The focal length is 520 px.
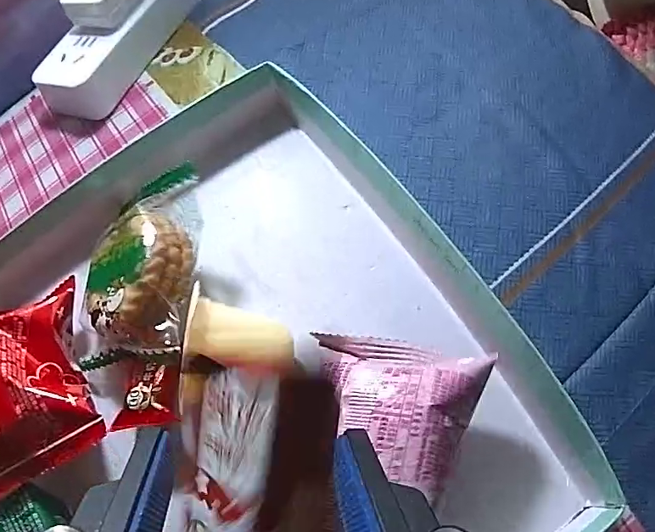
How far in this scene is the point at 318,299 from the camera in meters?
0.206

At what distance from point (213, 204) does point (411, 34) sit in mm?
143

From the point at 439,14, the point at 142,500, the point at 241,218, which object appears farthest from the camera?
the point at 439,14

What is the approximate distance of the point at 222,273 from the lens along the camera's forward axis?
0.706 ft

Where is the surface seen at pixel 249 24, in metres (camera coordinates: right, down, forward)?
(-0.042, -0.143, 0.282)

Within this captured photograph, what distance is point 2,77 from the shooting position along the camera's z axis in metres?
0.272

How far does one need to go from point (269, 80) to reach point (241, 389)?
14.6 centimetres

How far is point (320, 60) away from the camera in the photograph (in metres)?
0.261

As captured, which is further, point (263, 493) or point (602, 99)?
point (602, 99)

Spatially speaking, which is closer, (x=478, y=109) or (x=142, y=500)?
(x=142, y=500)

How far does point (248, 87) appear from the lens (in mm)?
227

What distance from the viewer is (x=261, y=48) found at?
27.1 centimetres

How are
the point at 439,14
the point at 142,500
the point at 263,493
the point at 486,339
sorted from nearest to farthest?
the point at 142,500 → the point at 263,493 → the point at 486,339 → the point at 439,14

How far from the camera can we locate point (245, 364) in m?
0.157

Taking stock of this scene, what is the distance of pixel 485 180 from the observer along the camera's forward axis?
0.221 meters

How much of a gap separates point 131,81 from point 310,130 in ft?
0.392

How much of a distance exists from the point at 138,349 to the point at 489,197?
0.157 meters

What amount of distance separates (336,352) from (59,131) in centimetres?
21.8

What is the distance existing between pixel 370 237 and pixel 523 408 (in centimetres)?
9.2

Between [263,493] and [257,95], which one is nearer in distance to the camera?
[263,493]

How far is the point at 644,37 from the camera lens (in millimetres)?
255

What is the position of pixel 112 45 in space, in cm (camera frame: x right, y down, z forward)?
(-11.3, -12.3, 24.9)

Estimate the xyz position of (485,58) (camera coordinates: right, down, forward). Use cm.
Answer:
(8.5, -10.8, 25.0)
